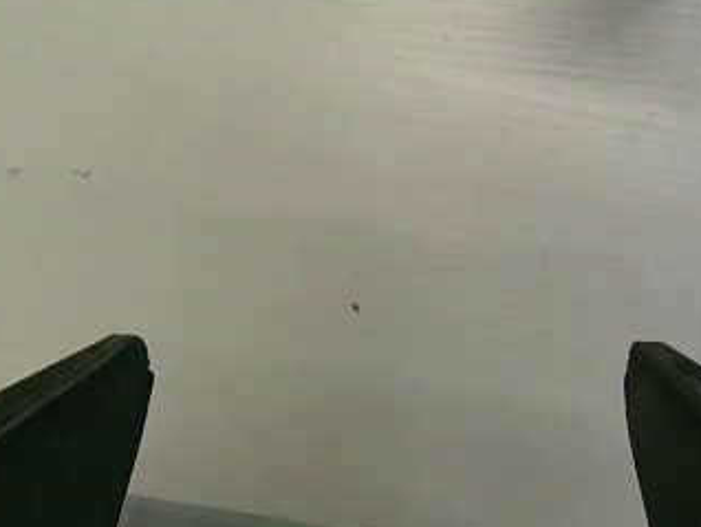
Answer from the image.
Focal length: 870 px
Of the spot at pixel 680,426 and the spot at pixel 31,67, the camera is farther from the spot at pixel 31,67.
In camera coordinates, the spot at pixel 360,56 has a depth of 14 inches.
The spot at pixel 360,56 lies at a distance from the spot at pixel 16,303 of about 7 inches.
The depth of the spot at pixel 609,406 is 14 inches.
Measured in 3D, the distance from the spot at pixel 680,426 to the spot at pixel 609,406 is 10 inches.
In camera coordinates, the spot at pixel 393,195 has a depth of 14 inches.
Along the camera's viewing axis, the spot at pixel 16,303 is 15 inches out.
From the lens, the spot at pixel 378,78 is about 14 inches away.
